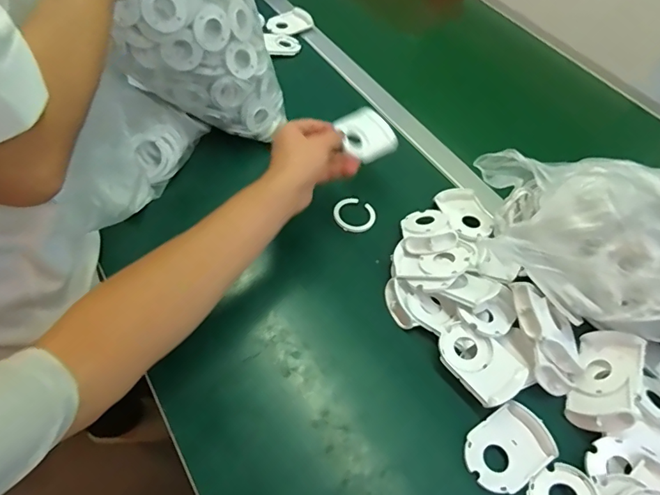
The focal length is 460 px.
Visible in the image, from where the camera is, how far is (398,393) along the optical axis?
17.22 inches

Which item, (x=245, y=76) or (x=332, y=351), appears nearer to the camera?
(x=332, y=351)

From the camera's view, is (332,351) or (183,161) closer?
(332,351)

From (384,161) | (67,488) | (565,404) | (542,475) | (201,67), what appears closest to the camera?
(542,475)

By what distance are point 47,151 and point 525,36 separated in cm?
114.5

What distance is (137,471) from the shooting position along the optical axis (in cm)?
110.4

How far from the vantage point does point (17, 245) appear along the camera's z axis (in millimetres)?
405

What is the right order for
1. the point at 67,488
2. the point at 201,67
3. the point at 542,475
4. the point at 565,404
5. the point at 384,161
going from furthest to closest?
the point at 67,488, the point at 384,161, the point at 201,67, the point at 565,404, the point at 542,475

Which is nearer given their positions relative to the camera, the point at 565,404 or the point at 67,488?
the point at 565,404

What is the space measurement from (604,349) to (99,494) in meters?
1.169

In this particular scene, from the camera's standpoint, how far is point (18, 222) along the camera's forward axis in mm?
395

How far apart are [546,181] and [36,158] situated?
473mm

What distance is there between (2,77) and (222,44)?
29.1 centimetres

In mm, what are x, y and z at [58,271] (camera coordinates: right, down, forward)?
(-261, 23, 438)

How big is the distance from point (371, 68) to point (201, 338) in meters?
1.019

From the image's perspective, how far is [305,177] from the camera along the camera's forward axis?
1.497 ft

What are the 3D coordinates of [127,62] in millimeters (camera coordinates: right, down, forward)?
(-230, -210, 517)

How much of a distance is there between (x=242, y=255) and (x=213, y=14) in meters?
0.276

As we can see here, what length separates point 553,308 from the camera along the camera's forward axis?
0.506m

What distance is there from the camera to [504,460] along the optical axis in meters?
0.412

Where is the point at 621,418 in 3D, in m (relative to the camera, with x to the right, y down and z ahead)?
(0.267, 0.157, 0.420)

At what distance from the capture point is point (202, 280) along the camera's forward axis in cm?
39.7

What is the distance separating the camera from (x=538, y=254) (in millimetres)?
445
